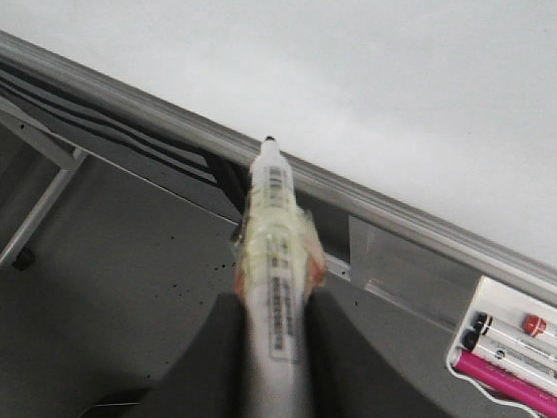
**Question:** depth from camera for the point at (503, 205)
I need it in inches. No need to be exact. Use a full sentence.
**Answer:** The z-distance from the camera to the point at (503, 205) is 9 inches.

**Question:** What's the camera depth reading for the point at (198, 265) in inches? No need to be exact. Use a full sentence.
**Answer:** As far as I can tell, the point at (198, 265) is 45 inches from the camera.

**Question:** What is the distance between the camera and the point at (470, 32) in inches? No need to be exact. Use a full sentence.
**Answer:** The z-distance from the camera to the point at (470, 32) is 8 inches.

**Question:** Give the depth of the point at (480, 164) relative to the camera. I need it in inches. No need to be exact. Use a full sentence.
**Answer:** The point at (480, 164) appears at a camera distance of 9 inches.

